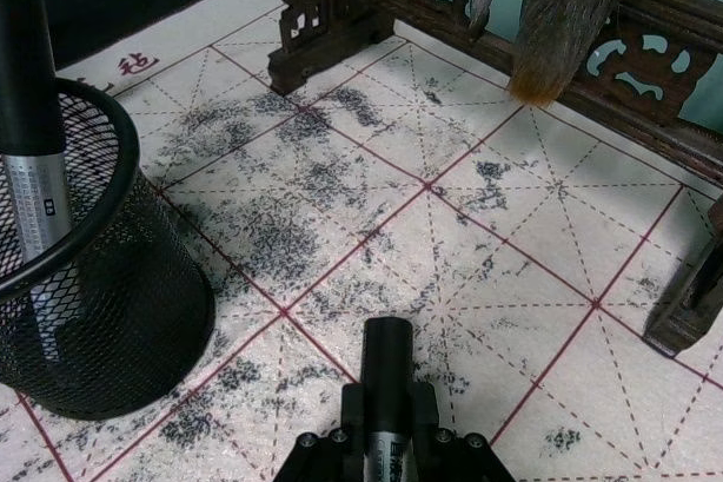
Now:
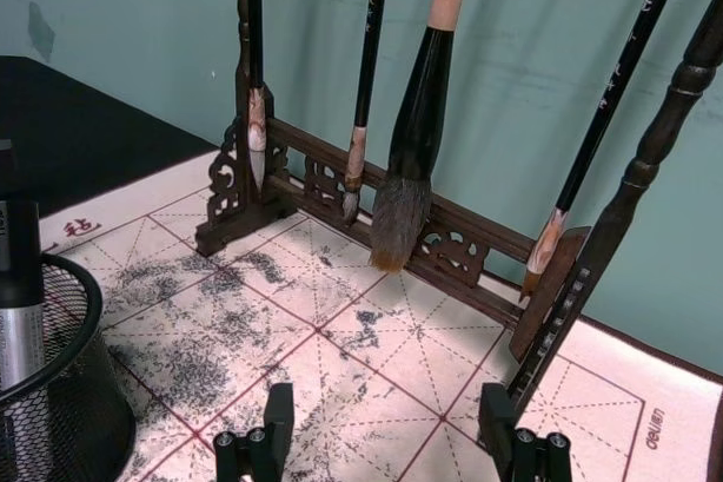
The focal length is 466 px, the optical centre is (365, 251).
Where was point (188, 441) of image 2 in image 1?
[276, 320]
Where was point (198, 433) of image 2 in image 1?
[286, 311]
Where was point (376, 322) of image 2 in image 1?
[502, 176]
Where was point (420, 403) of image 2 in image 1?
[565, 284]
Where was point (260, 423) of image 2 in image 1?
[360, 302]
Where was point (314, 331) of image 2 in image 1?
[423, 188]
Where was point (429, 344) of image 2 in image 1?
[574, 206]
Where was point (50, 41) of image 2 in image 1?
out of view
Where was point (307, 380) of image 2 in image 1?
[417, 249]
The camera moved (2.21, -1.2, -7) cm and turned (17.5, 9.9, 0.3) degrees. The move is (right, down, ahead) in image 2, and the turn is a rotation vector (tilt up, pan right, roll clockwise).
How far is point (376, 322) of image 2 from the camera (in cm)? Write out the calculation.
Match in image 1: (502, 176)
Lens distortion: small
With the camera's turn undone = (502, 176) rotated by (-17.5, -9.9, -0.3) degrees = (417, 319)
Shift in x = 417 - 376 = 41 px
Pixels from centre = 417 - 365 = 52 px
Depth = (focal length * move right - pixels from centre * move ahead) / shift = (466 * 2.21 - 52 * (-7)) / 41 = (1029.86 - (-364)) / 41 = 1393.86 / 41 = 34.0 cm
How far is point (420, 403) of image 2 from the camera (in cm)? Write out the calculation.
Match in image 1: (565, 284)
Lens distortion: small
With the camera's turn undone = (565, 284) rotated by (-17.5, -9.9, -0.3) degrees = (486, 428)
Shift in x = 486 - 420 = 66 px
Pixels from centre = 486 - 365 = 121 px
Depth = (focal length * move right - pixels from centre * move ahead) / shift = (466 * 2.21 - 121 * (-7)) / 66 = (1029.86 - (-847)) / 66 = 1876.86 / 66 = 28.4 cm
